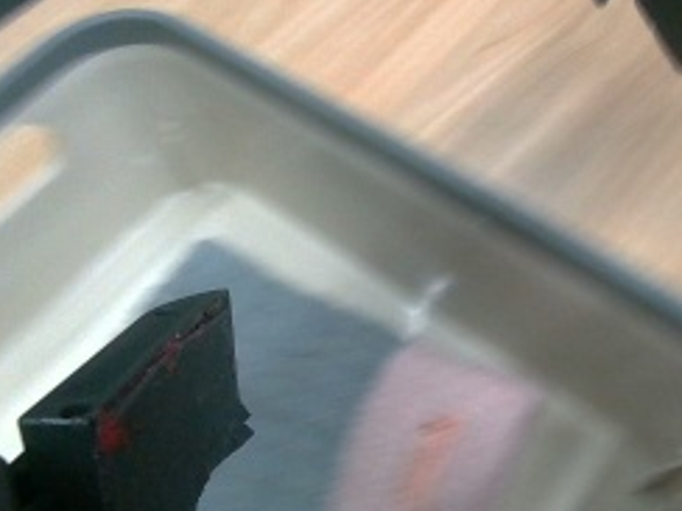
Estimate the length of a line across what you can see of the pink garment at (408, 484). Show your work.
True span ≈ 5.6 cm
Endpoints: (344, 466), (495, 509)
Apparent span = √((495 - 344)² + (509 - 466)²) = 157 px
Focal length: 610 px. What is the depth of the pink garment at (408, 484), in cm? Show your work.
Distance = focal length · true span / apparent span = 610 · 5.6 / 157 = 21.8 cm
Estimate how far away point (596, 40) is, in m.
0.312
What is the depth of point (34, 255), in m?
0.243
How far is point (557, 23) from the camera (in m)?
0.320
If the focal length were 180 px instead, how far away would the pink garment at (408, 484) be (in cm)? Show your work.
Distance = focal length · true span / apparent span = 180 · 5.6 / 157 = 6.4 cm
